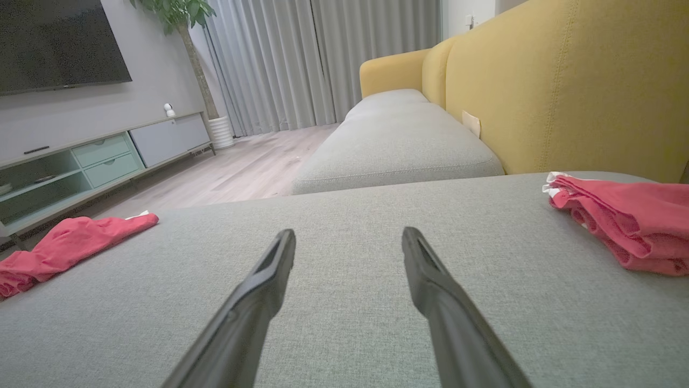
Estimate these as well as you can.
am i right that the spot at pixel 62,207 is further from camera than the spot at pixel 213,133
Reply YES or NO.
NO
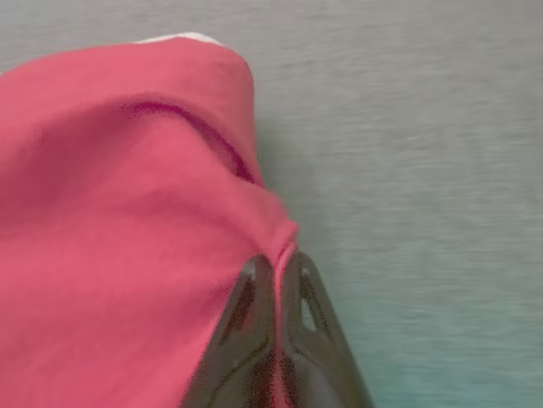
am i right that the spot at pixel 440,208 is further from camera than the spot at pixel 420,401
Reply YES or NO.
YES
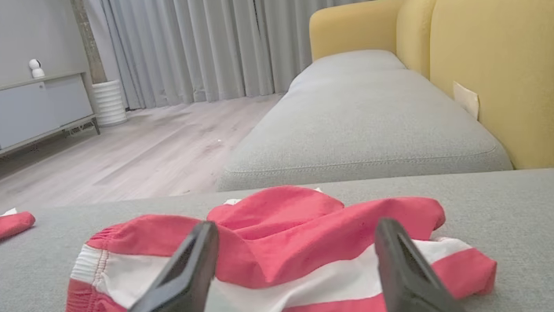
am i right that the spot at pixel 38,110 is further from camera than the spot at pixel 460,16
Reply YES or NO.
YES
